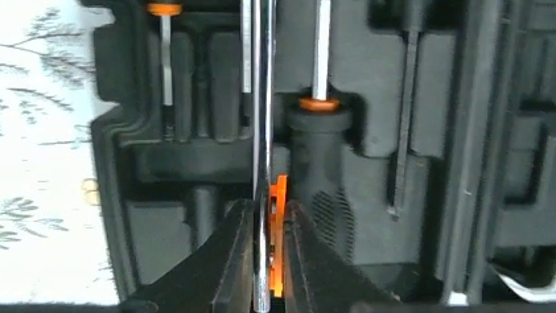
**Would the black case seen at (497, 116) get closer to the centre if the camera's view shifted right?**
yes

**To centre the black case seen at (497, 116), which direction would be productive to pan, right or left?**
right

